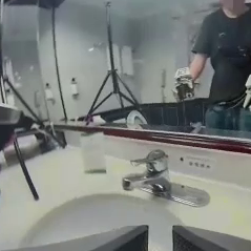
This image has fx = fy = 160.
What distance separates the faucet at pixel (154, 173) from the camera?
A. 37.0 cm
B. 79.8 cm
A. 37.0 cm
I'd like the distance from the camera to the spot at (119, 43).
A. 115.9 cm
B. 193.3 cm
B. 193.3 cm
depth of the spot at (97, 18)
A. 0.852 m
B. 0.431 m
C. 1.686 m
C. 1.686 m
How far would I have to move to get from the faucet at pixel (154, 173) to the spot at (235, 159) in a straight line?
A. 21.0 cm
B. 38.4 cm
A. 21.0 cm
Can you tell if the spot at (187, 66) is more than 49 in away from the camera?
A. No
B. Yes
B. Yes
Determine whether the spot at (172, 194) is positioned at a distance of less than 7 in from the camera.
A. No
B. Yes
A. No
